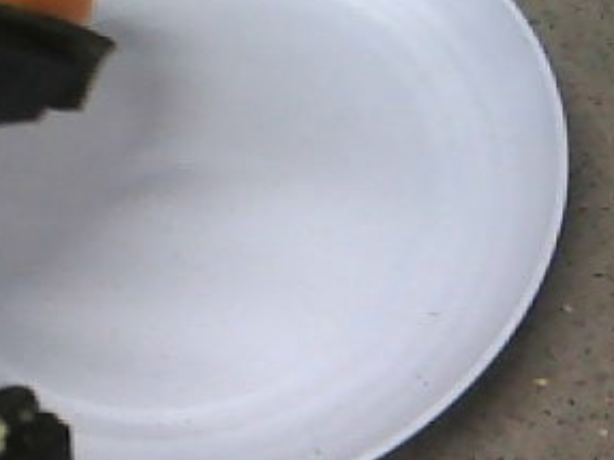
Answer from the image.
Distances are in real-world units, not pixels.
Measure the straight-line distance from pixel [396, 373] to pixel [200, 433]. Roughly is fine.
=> 5 centimetres.
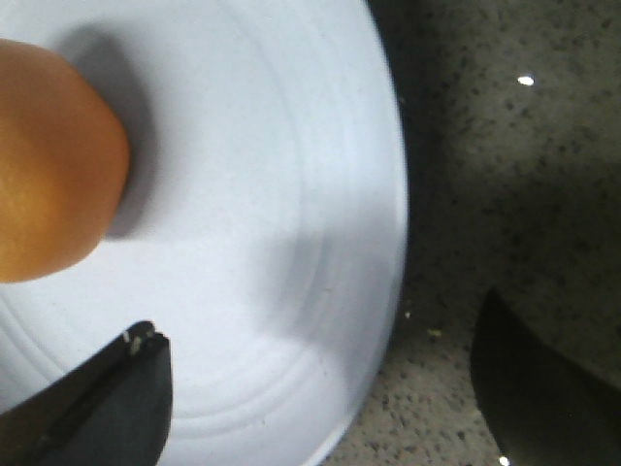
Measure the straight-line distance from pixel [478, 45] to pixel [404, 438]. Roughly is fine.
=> 12 centimetres.
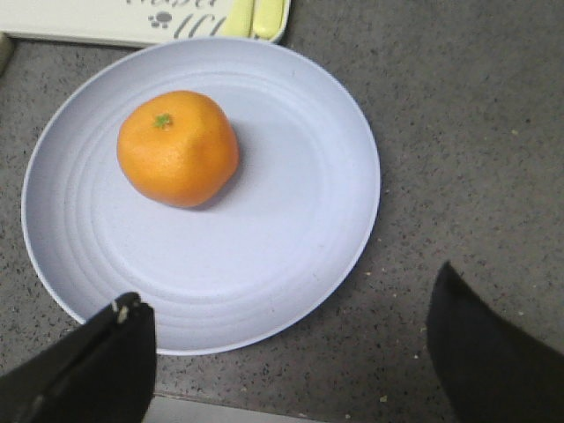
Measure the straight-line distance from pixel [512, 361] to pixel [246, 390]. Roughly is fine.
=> 20 centimetres.
